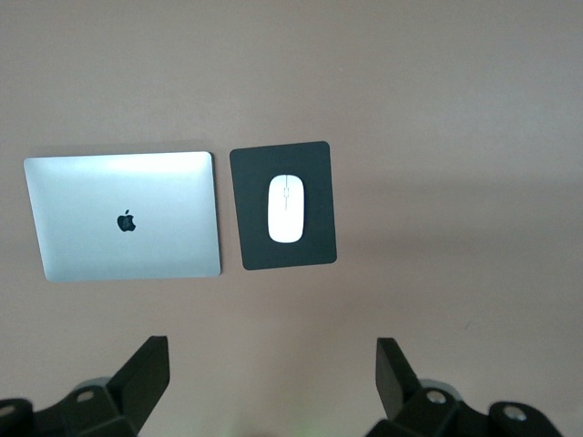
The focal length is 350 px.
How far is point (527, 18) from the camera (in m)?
0.547
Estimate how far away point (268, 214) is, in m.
0.575
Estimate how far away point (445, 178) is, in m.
0.594
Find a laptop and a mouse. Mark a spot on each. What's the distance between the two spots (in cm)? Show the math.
Laptop: at (118, 216), depth ~ 58.4 cm
Mouse: at (286, 187), depth ~ 56.7 cm
Gap in the image plane ~ 28.3 cm
Depth gap = 58.4 - 56.7 = 1.7 cm
Straight-line distance = sqrt(gap in the image plane**2 + depth gap**2) = sqrt(28.3**2 + 1.7**2) = 28.4 cm
